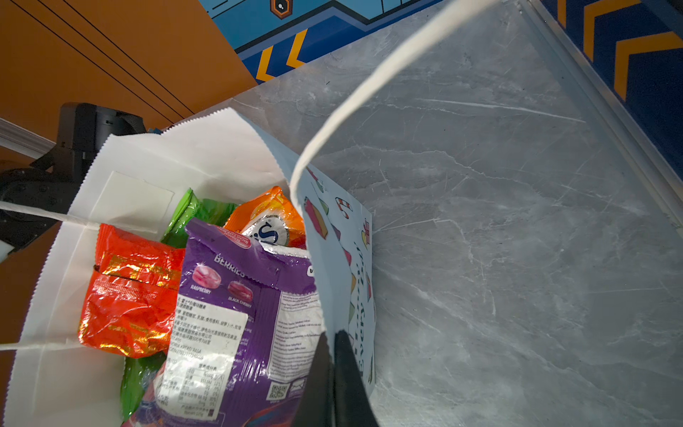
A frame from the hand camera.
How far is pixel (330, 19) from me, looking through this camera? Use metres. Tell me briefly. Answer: Roughly 0.499 meters from the viewpoint.
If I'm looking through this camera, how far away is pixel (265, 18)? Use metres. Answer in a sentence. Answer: I'd say 0.481 meters.
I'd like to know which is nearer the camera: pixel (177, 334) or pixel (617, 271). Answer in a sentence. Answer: The nearer one is pixel (177, 334).
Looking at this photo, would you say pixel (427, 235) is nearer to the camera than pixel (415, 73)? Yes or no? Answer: yes
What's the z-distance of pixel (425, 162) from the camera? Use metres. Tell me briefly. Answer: Looks like 0.380 meters.
